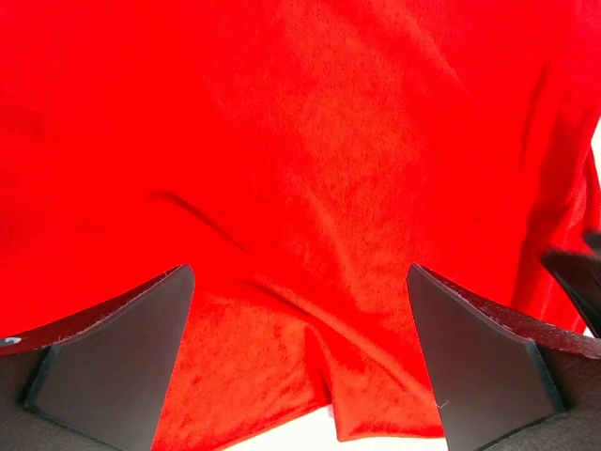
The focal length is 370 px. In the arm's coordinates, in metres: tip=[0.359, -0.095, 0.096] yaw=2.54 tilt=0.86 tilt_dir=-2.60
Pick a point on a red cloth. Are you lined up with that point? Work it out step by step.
Red cloth: pixel (299, 149)
Going straight down, the gripper lands at: (240, 244)
Offset right in the image ≈ 0.039 m
Offset up in the image ≈ 0.057 m
Image right, in the arm's axes = (cos(yaw), sin(yaw)) = (cos(2.54), sin(2.54)) = (-0.824, 0.566)
Image up, in the arm's axes = (-sin(yaw), cos(yaw)) = (-0.566, -0.824)
Move = offset right × image right + offset up × image up = 0.039 × (-0.824, 0.566) + 0.057 × (-0.566, -0.824) = (-0.064, -0.025) m
Goal = tip + move = (0.359, -0.095) + (-0.064, -0.025) = (0.295, -0.120) m
Distance to move = √((-0.064)² + (-0.025)²) = 0.069 m
Lined up (within 0.02 m)? 0.069 ≥ 0.02, so no
